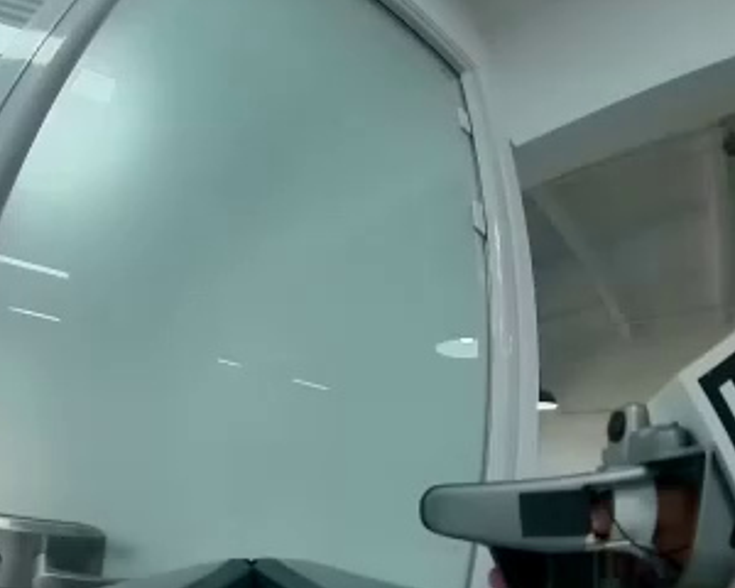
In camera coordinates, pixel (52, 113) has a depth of 30.4cm.
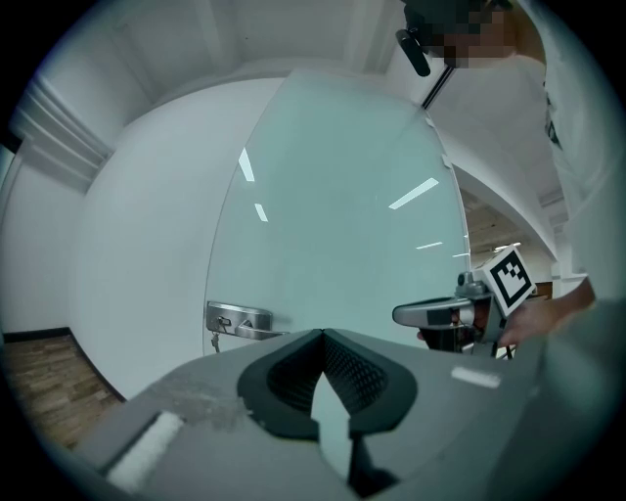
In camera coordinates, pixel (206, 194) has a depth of 36.7cm.
